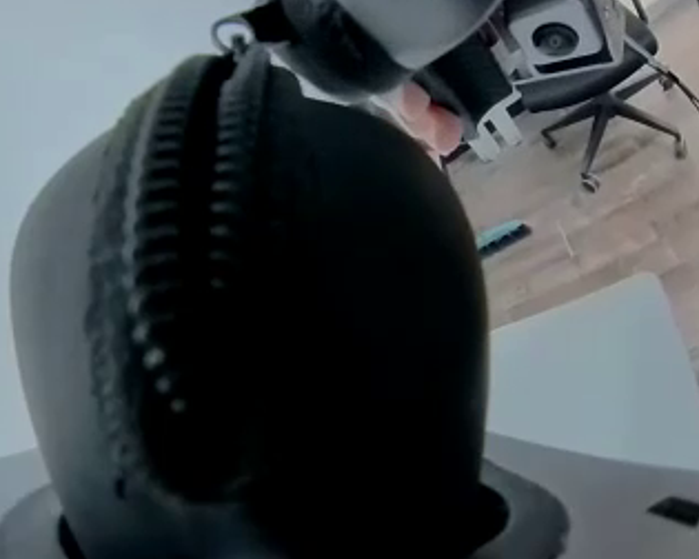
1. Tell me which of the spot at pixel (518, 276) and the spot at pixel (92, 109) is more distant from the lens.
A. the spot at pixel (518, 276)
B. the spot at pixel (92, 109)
A. the spot at pixel (518, 276)
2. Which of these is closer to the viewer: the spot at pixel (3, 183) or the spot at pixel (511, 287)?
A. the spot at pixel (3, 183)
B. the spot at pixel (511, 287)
A. the spot at pixel (3, 183)
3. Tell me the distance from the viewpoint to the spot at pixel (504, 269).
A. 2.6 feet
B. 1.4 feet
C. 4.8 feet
C. 4.8 feet
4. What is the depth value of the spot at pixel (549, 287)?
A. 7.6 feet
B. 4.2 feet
B. 4.2 feet
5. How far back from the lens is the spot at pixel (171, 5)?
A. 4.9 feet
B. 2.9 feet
B. 2.9 feet
